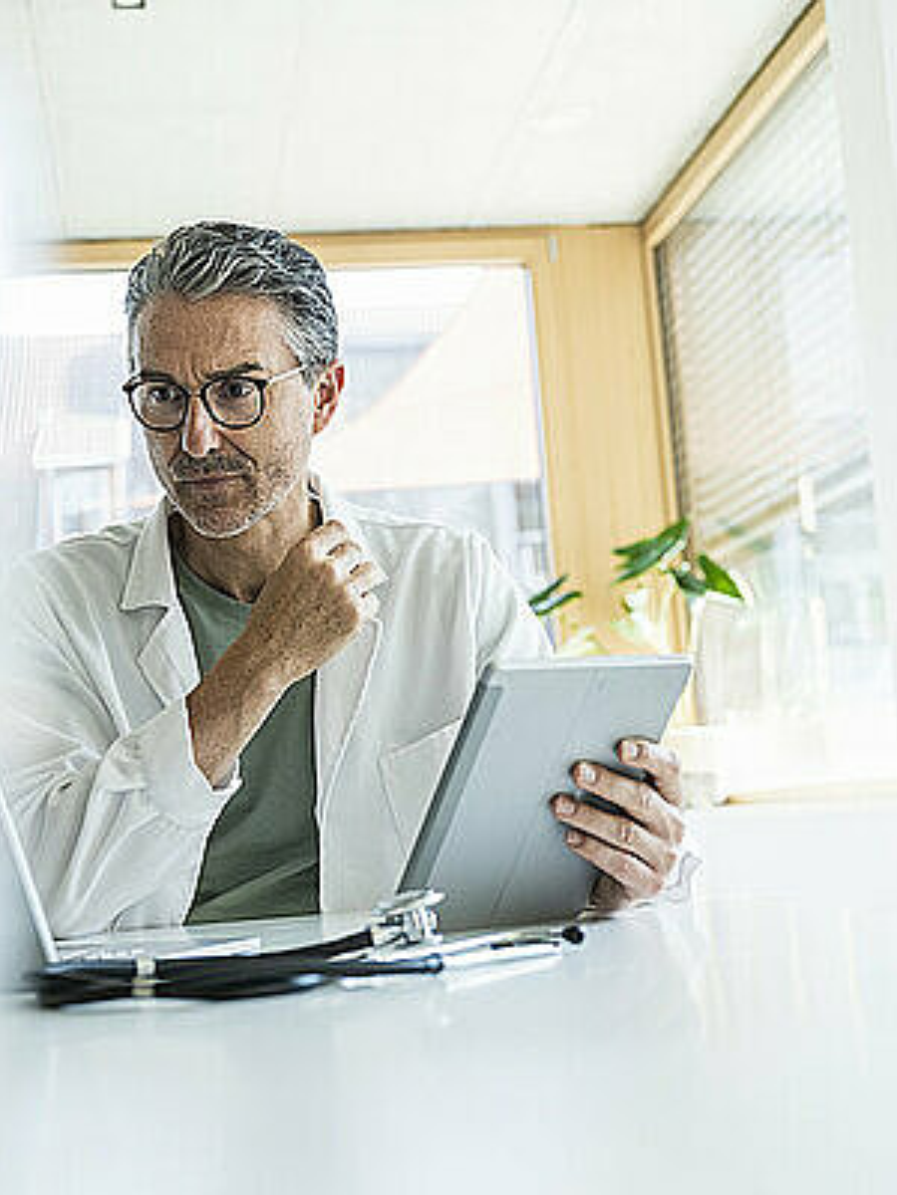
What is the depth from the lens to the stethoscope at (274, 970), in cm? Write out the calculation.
Opposite edges: (31, 994), (585, 921)
Real size across the line of sight: about 21.3 cm
Apparent size = sqrt((585 - 31)^2 + (994 - 921)^2) = 559 px
Focal length: about 1680 px
Depth = focal length * real size / apparent size = 1680 * 21.3 / 559 = 64.0 cm
